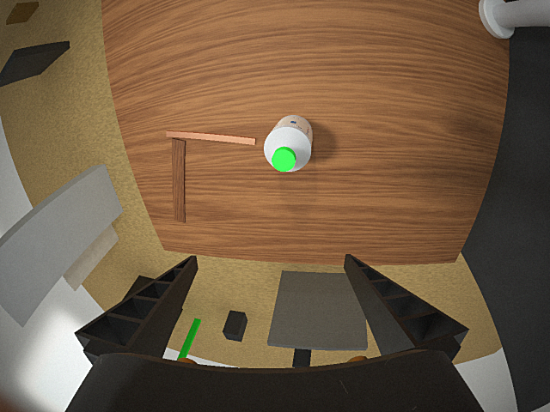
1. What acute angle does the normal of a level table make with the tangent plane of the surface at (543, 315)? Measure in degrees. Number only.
0
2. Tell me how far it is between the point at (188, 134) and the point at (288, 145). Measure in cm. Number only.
24.5
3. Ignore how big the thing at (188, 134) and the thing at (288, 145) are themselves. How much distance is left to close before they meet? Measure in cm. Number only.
3.7
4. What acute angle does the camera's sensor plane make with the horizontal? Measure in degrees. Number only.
34
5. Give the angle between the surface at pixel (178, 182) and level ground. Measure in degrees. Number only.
0
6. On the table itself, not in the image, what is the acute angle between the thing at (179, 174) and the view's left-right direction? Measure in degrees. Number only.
78
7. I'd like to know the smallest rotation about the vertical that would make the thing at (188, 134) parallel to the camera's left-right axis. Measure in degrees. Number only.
5
